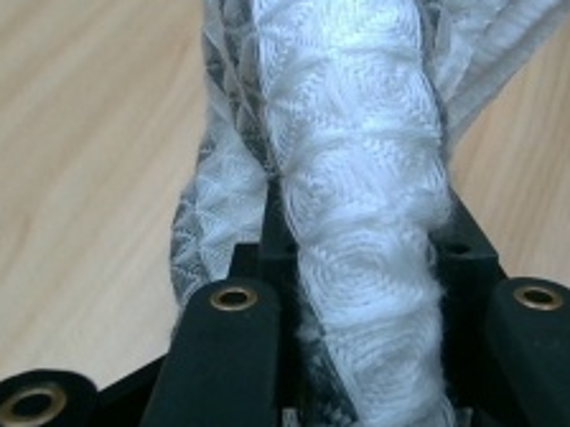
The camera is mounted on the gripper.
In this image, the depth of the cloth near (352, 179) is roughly 8.0 centimeters.
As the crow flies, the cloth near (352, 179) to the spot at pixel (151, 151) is 16.8 centimeters.
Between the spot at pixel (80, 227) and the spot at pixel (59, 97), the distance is 7.6 centimeters.
